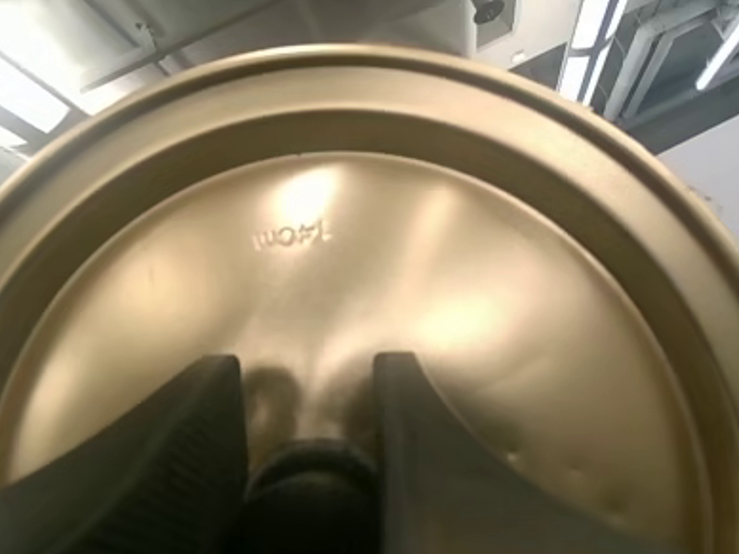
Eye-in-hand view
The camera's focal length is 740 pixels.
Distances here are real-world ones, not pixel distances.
Pixel <90, 2> lies at a distance from pixel <288, 31> of about 2.0 feet.
The camera is separated from pixel <477, 12> by 9.0 feet.
The camera's distance to pixel <90, 2> comes out to 6.1 feet.
Looking at pixel <157, 56> and pixel <519, 25>, the camera sits closer to pixel <157, 56>.
